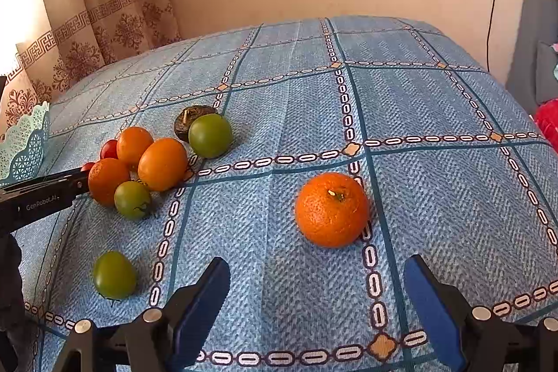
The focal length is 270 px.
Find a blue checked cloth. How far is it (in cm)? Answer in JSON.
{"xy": [451, 205], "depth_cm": 15.0}
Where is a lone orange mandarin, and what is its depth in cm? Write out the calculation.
Pixel: (331, 210)
Edge pixels: (332, 172), (332, 248)
Size in the image = 248 − 172 = 76 px
True size ≈ 3.9 cm
Depth = focal length × true size ÷ size in the image = 270 × 3.9 ÷ 76 = 13.9 cm
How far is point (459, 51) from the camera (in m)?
0.306
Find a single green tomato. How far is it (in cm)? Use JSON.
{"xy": [114, 275], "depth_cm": 11.7}
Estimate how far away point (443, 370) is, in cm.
9.3
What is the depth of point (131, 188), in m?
0.158
